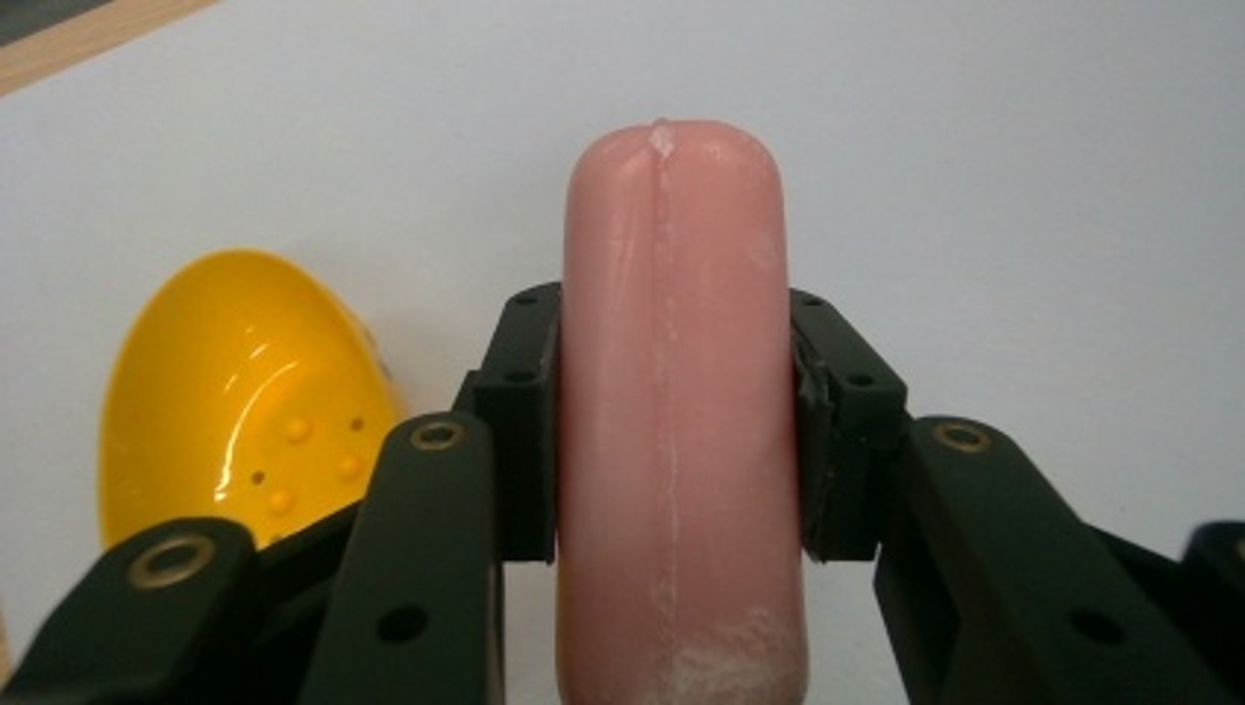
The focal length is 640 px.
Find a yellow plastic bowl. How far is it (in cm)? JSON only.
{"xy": [233, 403], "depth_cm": 18.6}
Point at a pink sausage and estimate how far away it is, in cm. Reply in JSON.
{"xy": [676, 409], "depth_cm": 7.6}
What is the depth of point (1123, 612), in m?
0.051
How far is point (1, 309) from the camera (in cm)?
23.4
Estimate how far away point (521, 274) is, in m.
0.234
